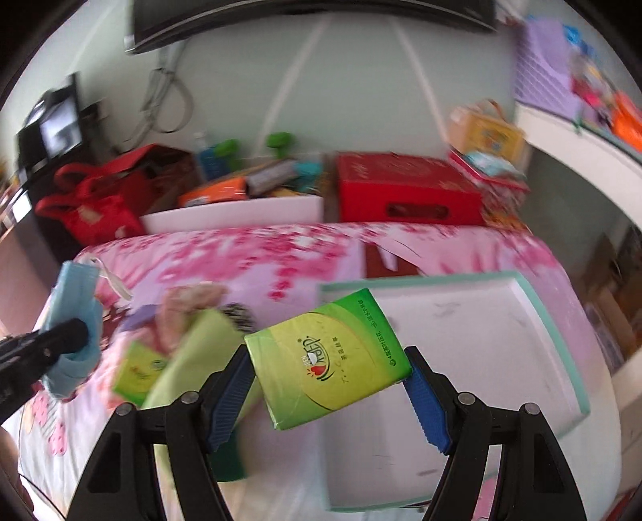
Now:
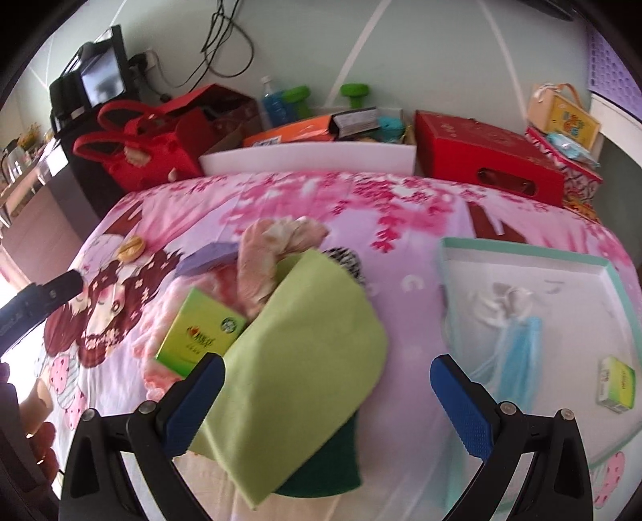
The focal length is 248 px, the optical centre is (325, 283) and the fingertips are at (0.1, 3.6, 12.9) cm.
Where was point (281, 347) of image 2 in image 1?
[186, 381]
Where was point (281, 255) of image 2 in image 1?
[191, 312]
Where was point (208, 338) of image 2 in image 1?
[145, 374]
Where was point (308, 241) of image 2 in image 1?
[210, 301]
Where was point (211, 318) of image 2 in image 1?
[145, 361]
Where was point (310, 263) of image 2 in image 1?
[205, 320]
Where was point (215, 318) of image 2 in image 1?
[148, 360]
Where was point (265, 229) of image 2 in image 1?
[177, 295]
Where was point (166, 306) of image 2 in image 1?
[118, 353]
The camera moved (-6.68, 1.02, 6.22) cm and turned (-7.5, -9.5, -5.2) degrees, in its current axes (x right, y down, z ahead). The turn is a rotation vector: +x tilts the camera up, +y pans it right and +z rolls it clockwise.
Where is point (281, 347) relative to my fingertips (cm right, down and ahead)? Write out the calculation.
Same point in image 1: (186, 381)
Lens distortion: too large to triangulate
Depth ~ 13.3 cm
Right of the camera ~ -2.5 cm
Down from the camera ~ 3.6 cm
Offset = (right, down, depth) - fingertips = (-2.5, 3.6, 13.3) - (0.1, 3.6, 12.9) = (-2.6, 0.0, 0.4) cm
If I closed now, would that point be between the fingertips? maybe
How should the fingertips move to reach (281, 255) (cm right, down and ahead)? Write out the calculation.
Same point in image 1: (191, 312)
Lens distortion: too large to triangulate
Depth ~ 18.5 cm
Right of the camera = (x - centre x) * depth / focal length = (281 - 325) * 18.5 / 248 = -3.3 cm
Down from the camera = (y - centre y) * depth / focal length = (255 - 283) * 18.5 / 248 = -2.1 cm
Offset = (right, down, depth) - fingertips = (-3.3, -2.1, 18.5) - (0.1, 3.6, 12.9) = (-3.4, -5.7, 5.6) cm
If I closed now, would that point be between the fingertips? no
